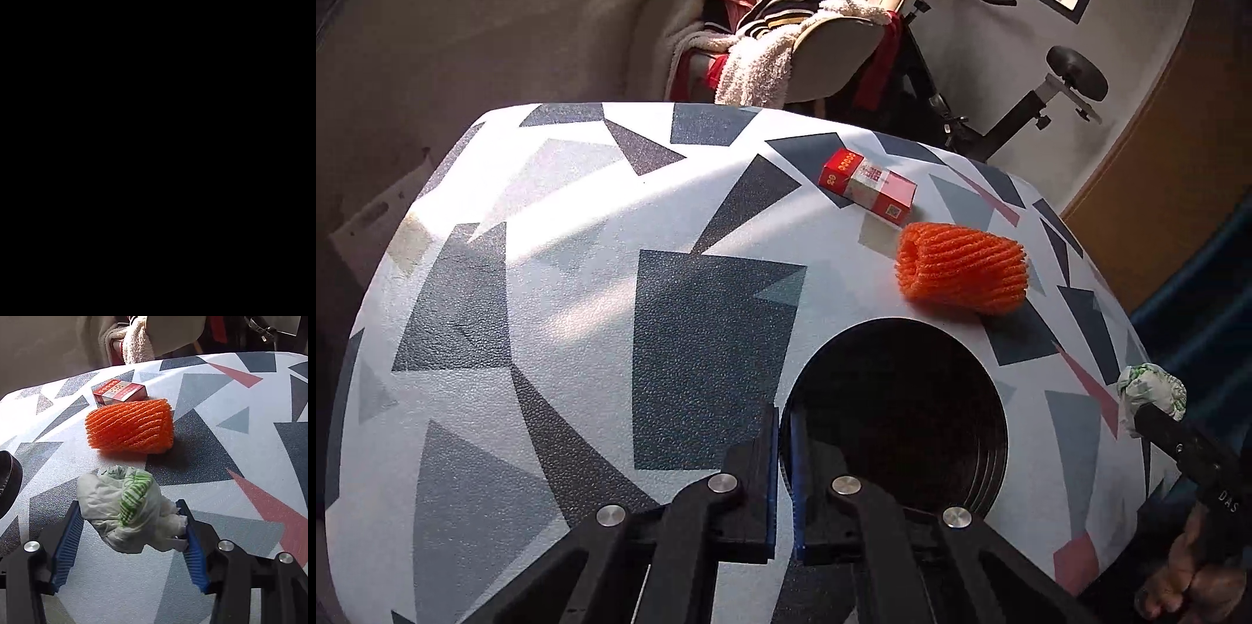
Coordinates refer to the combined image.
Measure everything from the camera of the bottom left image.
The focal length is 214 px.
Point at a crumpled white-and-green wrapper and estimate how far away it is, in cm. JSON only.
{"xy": [115, 505], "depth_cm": 10.5}
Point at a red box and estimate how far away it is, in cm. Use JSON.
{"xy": [120, 391], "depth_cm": 36.8}
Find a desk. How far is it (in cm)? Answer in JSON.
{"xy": [284, 439], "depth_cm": 22.5}
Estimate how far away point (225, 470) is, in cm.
22.7
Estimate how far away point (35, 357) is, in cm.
106.2
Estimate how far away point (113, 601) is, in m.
0.164
